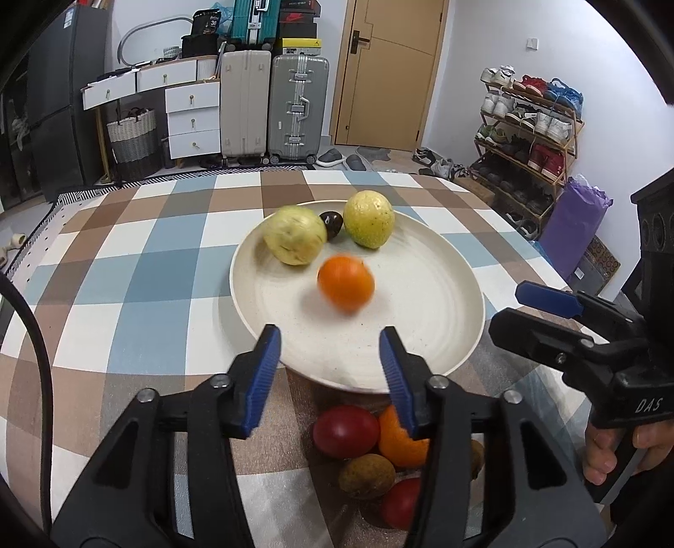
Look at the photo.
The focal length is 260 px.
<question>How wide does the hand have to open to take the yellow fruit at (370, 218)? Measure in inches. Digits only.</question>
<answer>2.3</answer>
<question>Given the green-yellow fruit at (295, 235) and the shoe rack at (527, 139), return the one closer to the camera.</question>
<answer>green-yellow fruit</answer>
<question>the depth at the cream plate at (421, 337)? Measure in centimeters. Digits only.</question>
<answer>20.3</answer>
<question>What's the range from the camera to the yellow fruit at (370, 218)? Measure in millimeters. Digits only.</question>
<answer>257</answer>
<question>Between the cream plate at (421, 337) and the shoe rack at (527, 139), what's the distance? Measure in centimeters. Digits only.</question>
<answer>195.1</answer>
